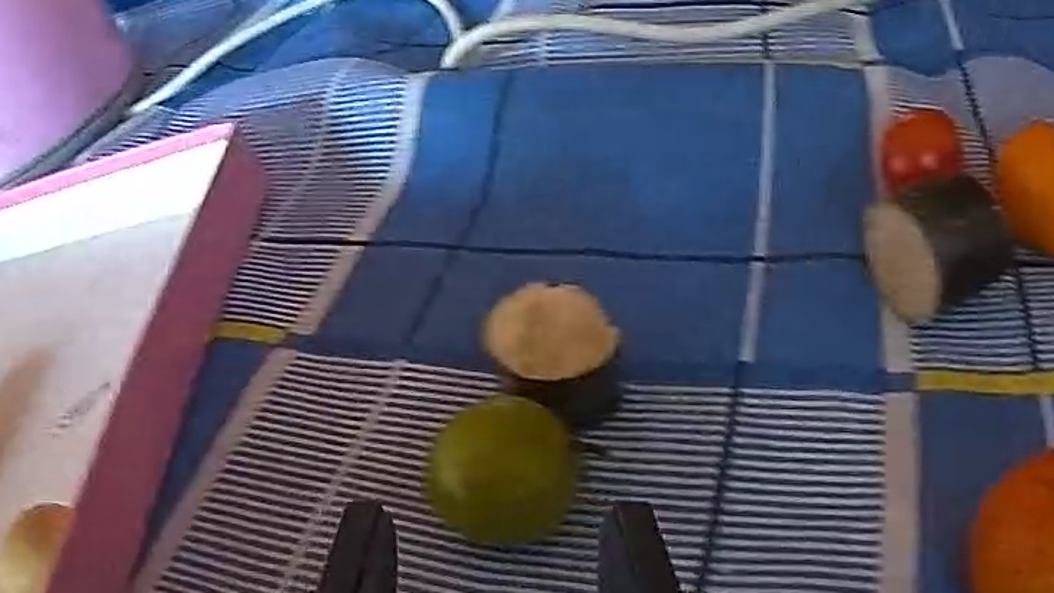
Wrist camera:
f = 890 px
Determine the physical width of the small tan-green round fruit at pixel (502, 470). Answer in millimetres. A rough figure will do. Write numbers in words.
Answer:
Thirty-two millimetres
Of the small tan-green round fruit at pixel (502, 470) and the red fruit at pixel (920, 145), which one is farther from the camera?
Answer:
The red fruit
